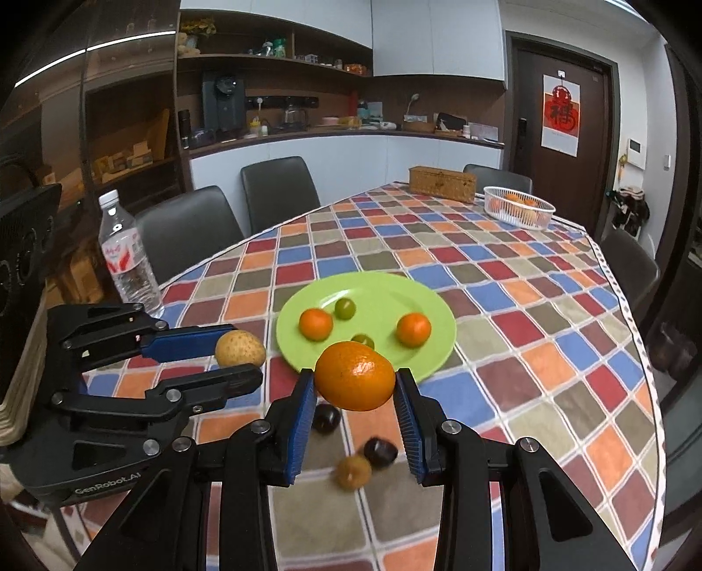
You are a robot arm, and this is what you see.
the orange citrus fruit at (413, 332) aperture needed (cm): 4.1
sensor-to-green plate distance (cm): 38.4
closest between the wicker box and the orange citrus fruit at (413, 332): orange citrus fruit
